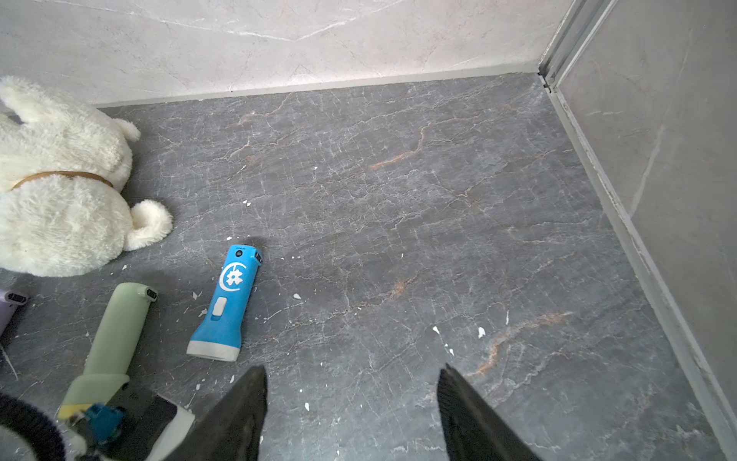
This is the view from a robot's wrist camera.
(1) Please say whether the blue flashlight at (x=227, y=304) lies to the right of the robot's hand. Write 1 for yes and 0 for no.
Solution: 0
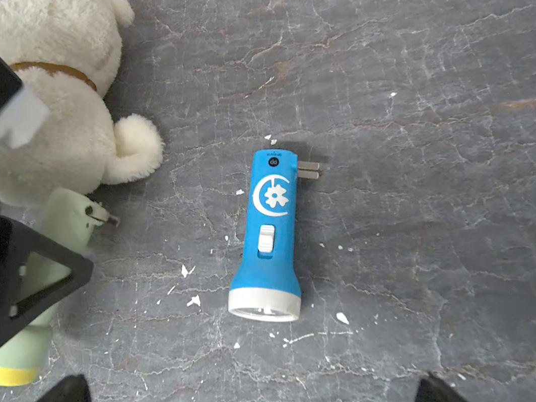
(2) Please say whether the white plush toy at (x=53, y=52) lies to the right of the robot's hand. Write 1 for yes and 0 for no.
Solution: 0
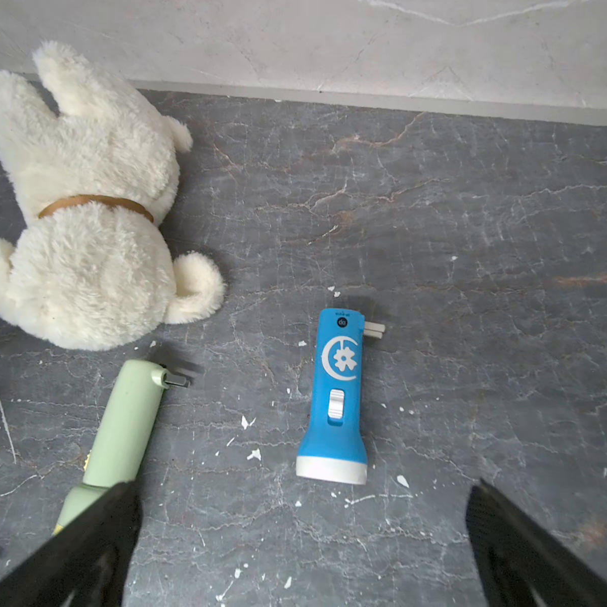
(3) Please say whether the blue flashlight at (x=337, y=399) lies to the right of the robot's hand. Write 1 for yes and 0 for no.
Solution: 1
